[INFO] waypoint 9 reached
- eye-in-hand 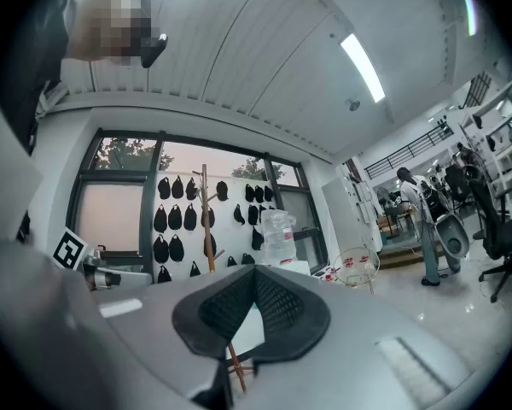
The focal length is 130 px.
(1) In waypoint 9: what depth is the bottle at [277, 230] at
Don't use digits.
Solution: One hundred seven centimetres
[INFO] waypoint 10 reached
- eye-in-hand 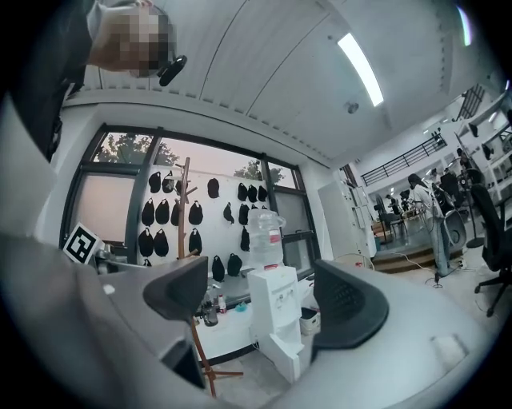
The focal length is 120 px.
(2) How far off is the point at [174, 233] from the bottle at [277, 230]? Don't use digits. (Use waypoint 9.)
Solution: One hundred two centimetres
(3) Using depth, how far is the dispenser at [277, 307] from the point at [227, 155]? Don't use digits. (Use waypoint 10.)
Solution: One hundred ninety-four centimetres
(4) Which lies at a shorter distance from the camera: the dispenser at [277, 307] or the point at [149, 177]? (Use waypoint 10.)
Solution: The dispenser at [277, 307]
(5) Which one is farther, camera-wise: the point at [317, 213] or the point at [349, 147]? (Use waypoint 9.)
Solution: The point at [349, 147]
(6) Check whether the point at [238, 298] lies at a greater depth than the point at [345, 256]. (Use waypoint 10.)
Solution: No
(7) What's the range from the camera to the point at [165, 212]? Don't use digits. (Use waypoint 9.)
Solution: One hundred eighteen centimetres
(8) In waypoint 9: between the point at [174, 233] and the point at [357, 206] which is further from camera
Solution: The point at [357, 206]
